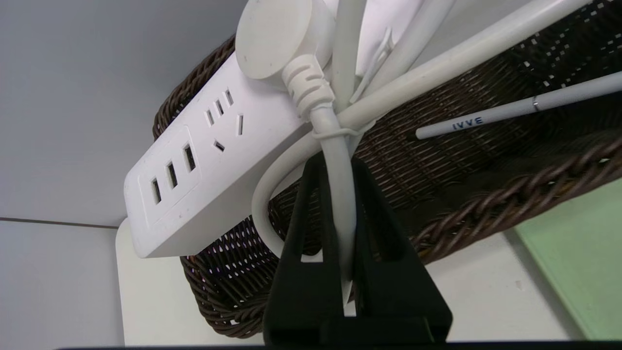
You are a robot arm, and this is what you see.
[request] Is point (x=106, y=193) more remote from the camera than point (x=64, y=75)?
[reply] Yes.
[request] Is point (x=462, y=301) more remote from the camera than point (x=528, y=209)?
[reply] Yes.
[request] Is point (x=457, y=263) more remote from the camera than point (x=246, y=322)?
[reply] Yes.
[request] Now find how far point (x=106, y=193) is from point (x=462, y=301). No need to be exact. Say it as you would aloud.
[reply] Thirty-eight centimetres.
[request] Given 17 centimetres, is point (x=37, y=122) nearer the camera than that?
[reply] No.
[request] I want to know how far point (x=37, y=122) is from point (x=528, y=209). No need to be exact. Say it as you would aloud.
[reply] Thirty-four centimetres.
